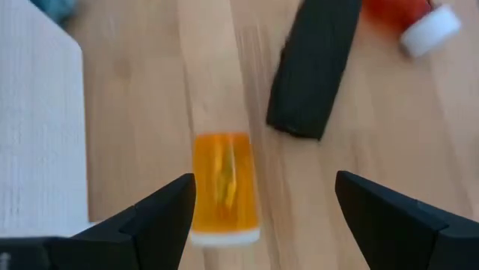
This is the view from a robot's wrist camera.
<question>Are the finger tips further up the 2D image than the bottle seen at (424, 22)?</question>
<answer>No.</answer>
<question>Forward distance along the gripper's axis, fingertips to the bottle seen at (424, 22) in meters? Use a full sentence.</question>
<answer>Looking down the gripper's axis, the fingertips are behind the bottle seen at (424, 22) by 0.08 meters.</answer>
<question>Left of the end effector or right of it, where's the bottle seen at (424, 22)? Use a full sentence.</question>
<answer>To reach the bottle seen at (424, 22), the hand has to go right.</answer>
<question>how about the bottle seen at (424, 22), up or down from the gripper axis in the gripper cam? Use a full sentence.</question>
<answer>In the camera picture, the vertical way to aim at the bottle seen at (424, 22) is up.</answer>
